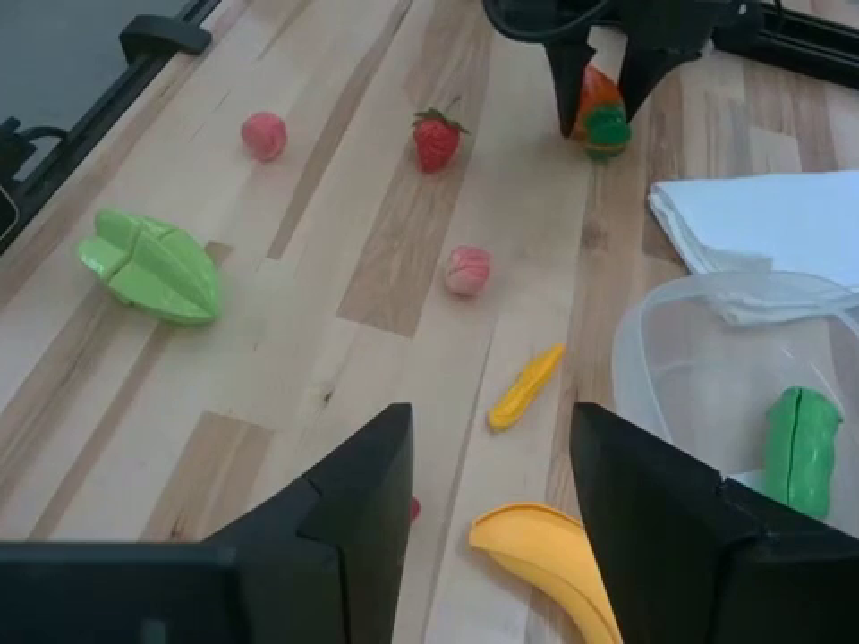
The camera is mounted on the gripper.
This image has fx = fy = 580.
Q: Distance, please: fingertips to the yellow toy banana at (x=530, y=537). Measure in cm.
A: 16.9 centimeters
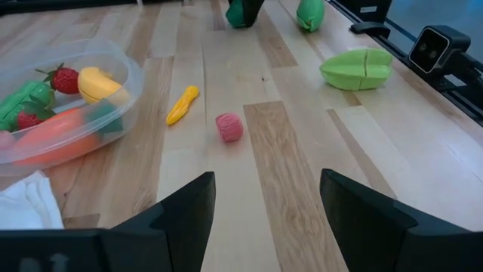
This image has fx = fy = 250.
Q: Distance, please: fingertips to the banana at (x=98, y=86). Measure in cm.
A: 24.2 centimeters
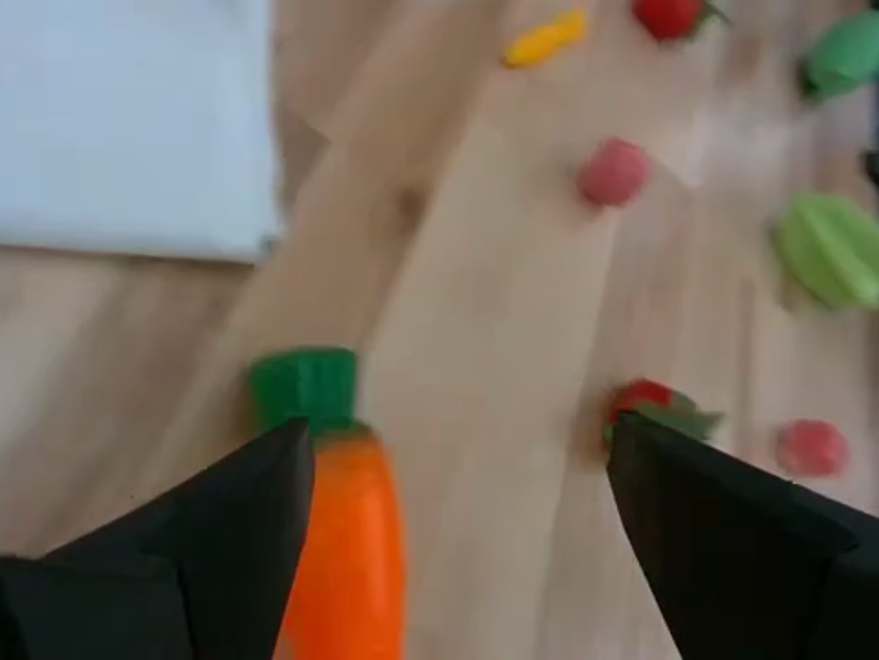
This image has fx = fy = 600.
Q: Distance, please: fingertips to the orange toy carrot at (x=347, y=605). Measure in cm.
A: 6.8 centimeters
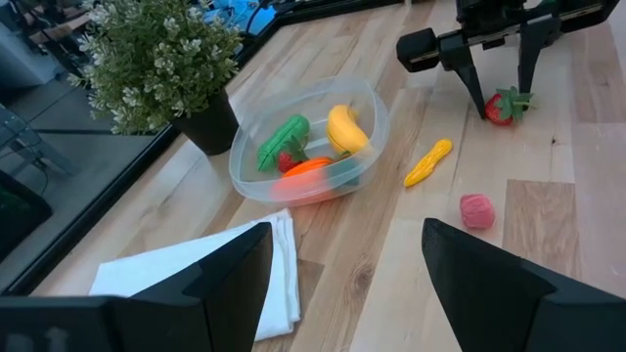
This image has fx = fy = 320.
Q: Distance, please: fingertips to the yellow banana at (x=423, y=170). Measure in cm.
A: 22.1 centimeters
